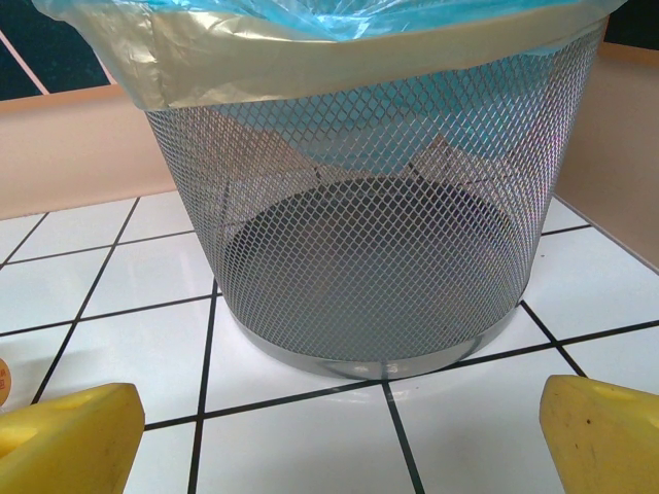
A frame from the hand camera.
Input: I need to know if the bin located at column 360, row 206 is closer than 8cm to the camera. Return a boolean.
Output: false
Input: whats closer to the camera the spot at pixel column 407, row 270 or the spot at pixel column 172, row 401
Output: the spot at pixel column 407, row 270
Input: From this vantage point, how far off is the spot at pixel column 337, row 378? Measure in centimeters.
Output: 22.2cm
Input: closer one? the spot at pixel column 62, row 430 / the spot at pixel column 235, row 144
Output: the spot at pixel column 62, row 430
Input: How far does the spot at pixel column 114, row 412 lie from the point of view of this shot? Measure in centimeters.
Output: 8.4cm
Input: distance from the bin located at column 360, row 206 to the spot at pixel column 62, row 430? Measure in centimeters.
Output: 11.0cm
Input: From the camera, how far is the spot at pixel column 331, row 413? Measure in centimeters.
Output: 20.8cm
Input: How far does the spot at pixel column 337, row 378 sit from the spot at pixel column 331, row 413? Measure in centimeters.
Output: 2.0cm
